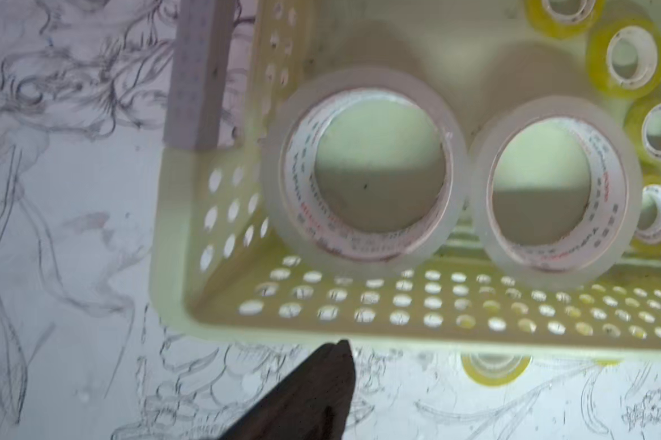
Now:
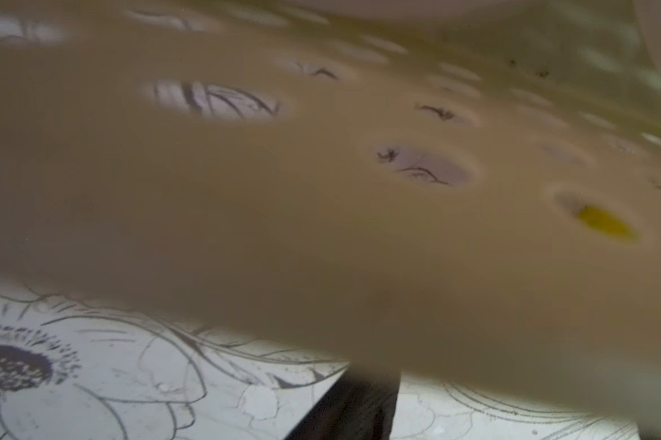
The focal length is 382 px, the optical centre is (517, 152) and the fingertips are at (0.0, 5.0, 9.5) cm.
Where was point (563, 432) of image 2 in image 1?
[485, 425]
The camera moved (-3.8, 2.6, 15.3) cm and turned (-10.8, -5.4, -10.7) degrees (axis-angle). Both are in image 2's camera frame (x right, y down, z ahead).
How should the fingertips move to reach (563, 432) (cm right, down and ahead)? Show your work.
Match in image 1: (485, 425)
Lens distortion: small, but non-square pixels can throw off triangulation
Depth by eye ≈ 12.8 cm
Right of the camera ≈ 1.6 cm
Down from the camera ≈ 8.8 cm
From the fingertips = (right, down, depth) - fingertips = (1.6, 8.8, 12.8) - (0.0, 5.0, 9.5) = (1.6, 3.8, 3.3) cm
Would the fingertips close on that exact spot? no
